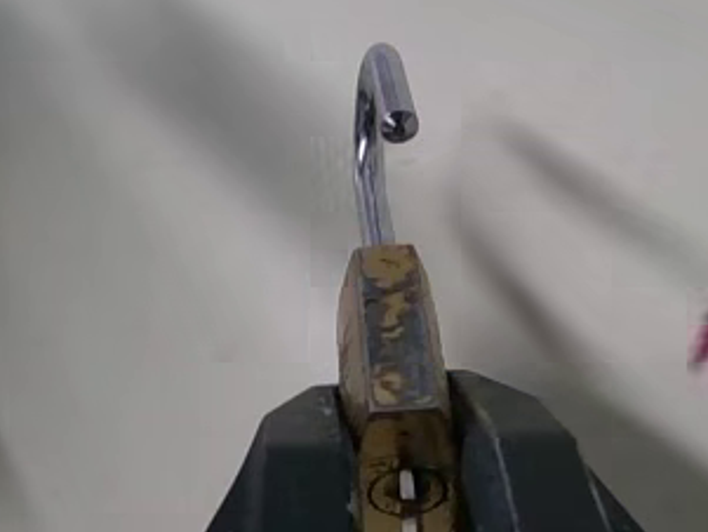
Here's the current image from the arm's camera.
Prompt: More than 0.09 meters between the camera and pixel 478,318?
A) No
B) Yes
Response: B

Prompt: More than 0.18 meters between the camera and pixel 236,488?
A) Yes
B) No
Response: B

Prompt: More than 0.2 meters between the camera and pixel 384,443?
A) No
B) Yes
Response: A

